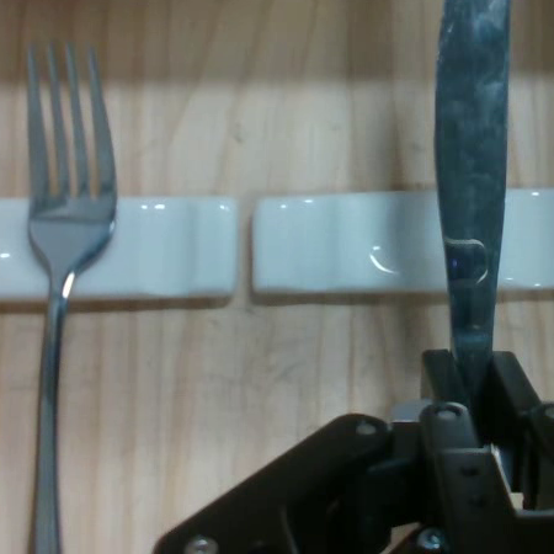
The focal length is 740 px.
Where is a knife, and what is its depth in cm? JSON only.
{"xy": [470, 148], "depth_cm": 17.6}
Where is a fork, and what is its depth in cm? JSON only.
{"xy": [65, 222], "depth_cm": 24.7}
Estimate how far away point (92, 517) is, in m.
0.243
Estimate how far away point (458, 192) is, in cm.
17.8
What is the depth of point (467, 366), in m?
0.178
